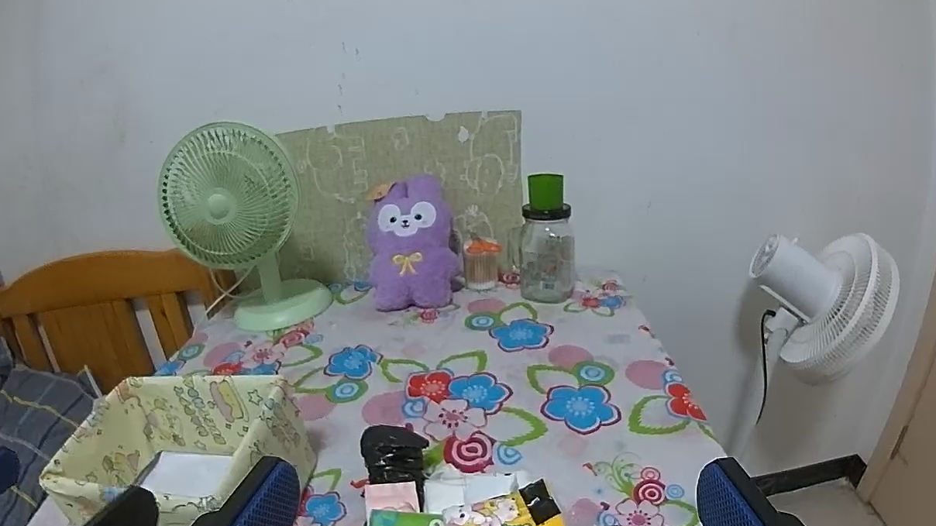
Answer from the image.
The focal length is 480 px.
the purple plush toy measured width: 122 millimetres
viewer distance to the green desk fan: 545 millimetres
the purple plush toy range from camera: 698 millimetres
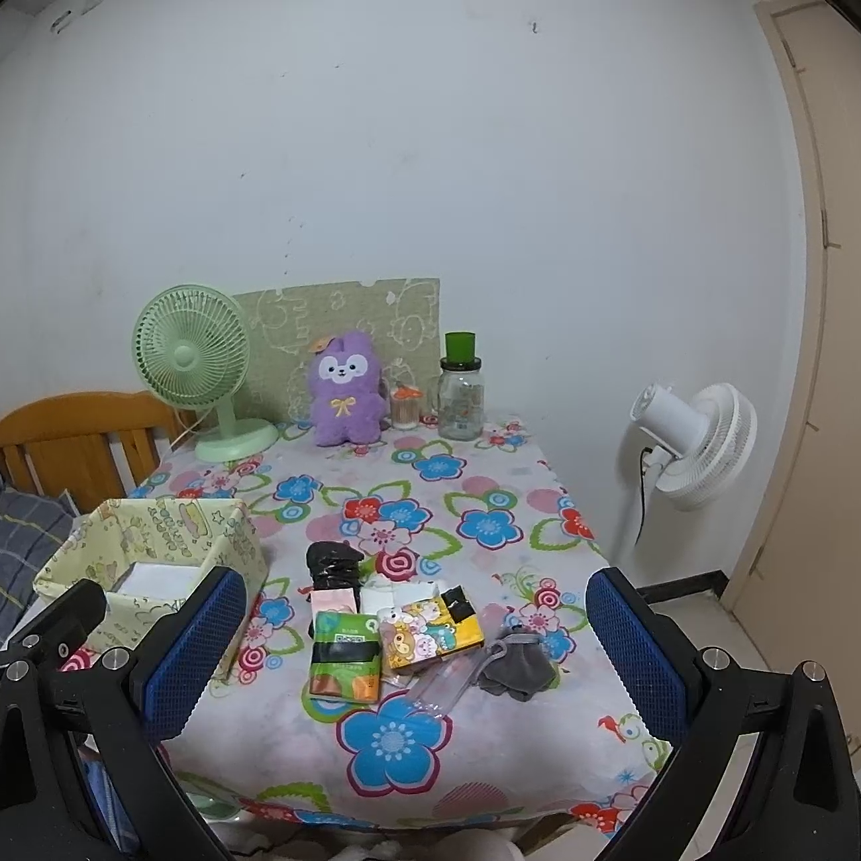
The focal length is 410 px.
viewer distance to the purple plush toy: 709 millimetres
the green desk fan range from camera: 555 millimetres
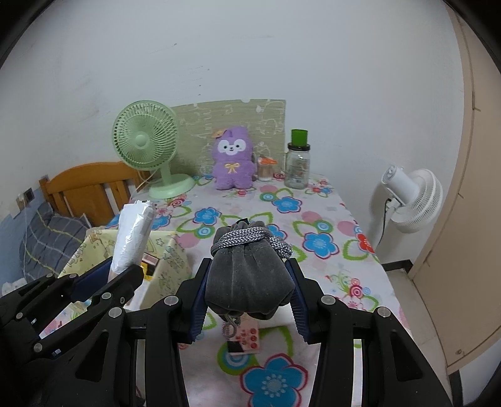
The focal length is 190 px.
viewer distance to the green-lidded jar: 550 millimetres
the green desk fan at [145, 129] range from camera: 432 millimetres
